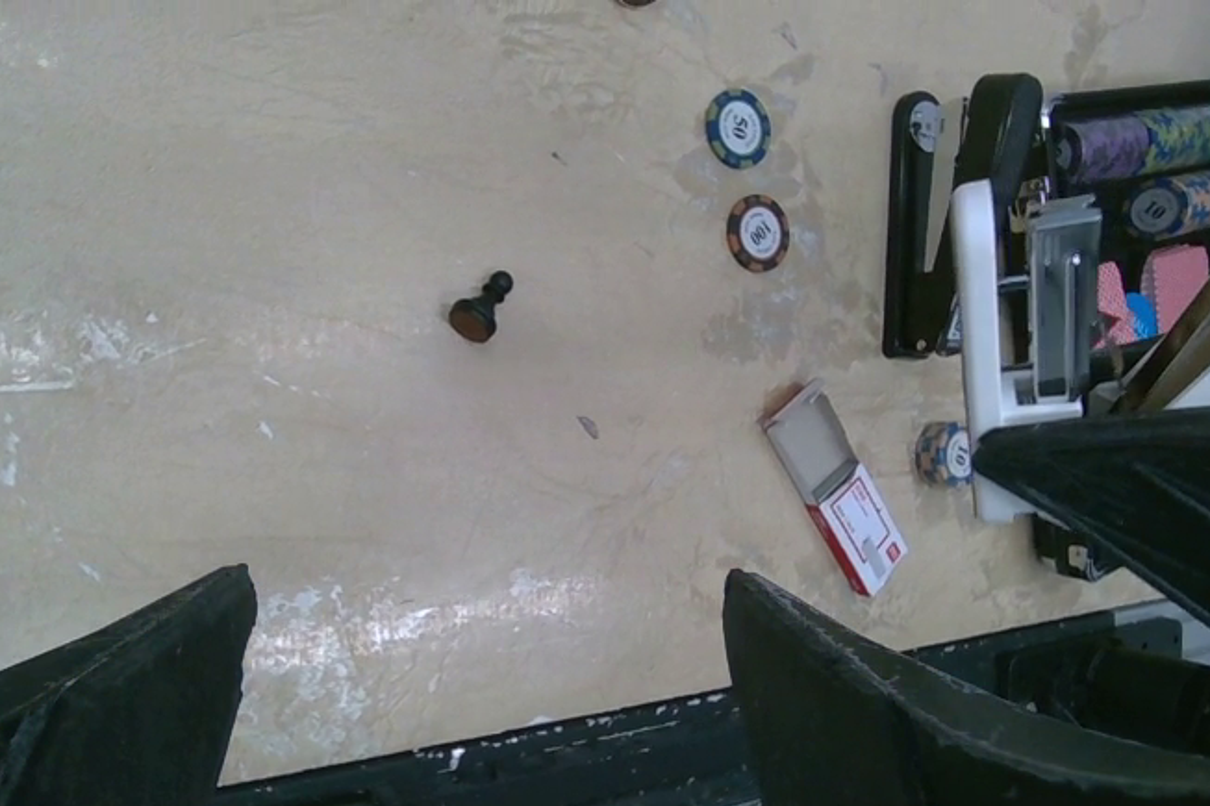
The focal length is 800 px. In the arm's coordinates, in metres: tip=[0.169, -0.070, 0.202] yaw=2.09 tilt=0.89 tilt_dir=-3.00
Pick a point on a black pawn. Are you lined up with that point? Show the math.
Black pawn: pixel (471, 315)
Spot straight below the gripper: (307, 495)
Offset right in the picture ≈ 0.064 m
Offset up in the picture ≈ 0.075 m
Picture right, in the arm's axes = (cos(yaw), sin(yaw)) = (cos(2.09), sin(2.09)) = (-0.496, 0.868)
Picture up, in the arm's axes = (-sin(yaw), cos(yaw)) = (-0.868, -0.496)
Move = offset right × picture right + offset up × picture up = 0.064 × (-0.496, 0.868) + 0.075 × (-0.868, -0.496) = (-0.097, 0.018) m
Goal = tip + move = (0.169, -0.070) + (-0.097, 0.018) = (0.072, -0.052) m
Length of the move = √((-0.097)² + 0.018²) = 0.099 m
Lined up (within 0.02 m)? 0.099 ≥ 0.02, so no
